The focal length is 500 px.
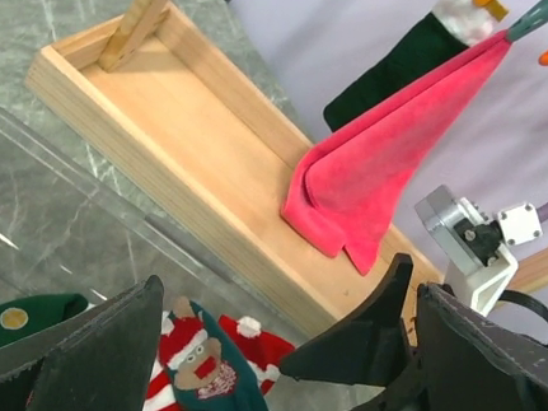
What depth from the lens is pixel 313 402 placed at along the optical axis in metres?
0.535

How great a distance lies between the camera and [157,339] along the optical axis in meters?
0.148

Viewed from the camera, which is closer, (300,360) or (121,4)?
(300,360)

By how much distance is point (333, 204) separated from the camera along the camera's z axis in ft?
2.189

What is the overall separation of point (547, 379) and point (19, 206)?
465 millimetres

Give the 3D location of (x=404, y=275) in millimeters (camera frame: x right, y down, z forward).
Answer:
(87, 47, 325)

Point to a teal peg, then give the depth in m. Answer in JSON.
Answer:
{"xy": [539, 14], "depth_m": 0.493}

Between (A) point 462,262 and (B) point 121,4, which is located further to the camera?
(B) point 121,4

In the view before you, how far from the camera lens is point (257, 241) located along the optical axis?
1.765 ft

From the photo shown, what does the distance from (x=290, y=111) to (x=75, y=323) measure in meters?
0.750

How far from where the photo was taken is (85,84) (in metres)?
0.507

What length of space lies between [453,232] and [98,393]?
19.1 cm

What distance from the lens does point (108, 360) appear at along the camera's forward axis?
0.111 m

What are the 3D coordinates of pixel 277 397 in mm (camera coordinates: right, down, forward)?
(4, 201, 510)

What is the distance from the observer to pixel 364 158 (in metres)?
0.627

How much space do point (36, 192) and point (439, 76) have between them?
44.1 cm

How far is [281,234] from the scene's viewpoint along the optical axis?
642mm

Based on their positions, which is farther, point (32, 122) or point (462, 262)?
point (32, 122)
